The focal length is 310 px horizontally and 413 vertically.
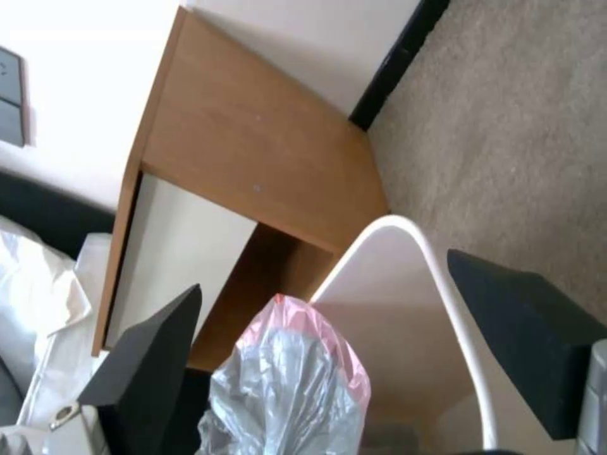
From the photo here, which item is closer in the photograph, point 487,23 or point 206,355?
point 487,23

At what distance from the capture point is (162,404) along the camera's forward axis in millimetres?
95

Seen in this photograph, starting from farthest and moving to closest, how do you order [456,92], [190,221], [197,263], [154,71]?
[154,71]
[456,92]
[197,263]
[190,221]

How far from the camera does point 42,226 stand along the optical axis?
2.353ft

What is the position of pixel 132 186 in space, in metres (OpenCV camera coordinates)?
(-0.187, -0.035, 0.332)

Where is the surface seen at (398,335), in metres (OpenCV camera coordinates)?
(0.091, 0.077, 0.295)

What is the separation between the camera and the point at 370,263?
0.748 ft

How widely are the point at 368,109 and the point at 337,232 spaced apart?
0.311m

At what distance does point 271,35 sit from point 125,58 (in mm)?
283

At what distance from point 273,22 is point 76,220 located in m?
0.605

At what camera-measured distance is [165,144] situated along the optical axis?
0.368m

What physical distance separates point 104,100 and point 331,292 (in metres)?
0.627

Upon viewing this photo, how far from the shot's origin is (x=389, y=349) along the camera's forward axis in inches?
12.23

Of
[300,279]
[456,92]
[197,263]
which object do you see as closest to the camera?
[197,263]

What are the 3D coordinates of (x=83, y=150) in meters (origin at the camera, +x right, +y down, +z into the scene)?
(-0.501, -0.133, 0.691)

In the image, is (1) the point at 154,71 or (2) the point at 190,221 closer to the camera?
(2) the point at 190,221

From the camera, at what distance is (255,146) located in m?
0.464

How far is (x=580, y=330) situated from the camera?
7.5 centimetres

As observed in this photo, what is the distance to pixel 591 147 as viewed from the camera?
0.348 meters

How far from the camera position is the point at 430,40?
603mm

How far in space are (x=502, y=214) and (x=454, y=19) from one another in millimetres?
310

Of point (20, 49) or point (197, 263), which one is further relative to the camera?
point (20, 49)

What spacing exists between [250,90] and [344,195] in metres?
0.212
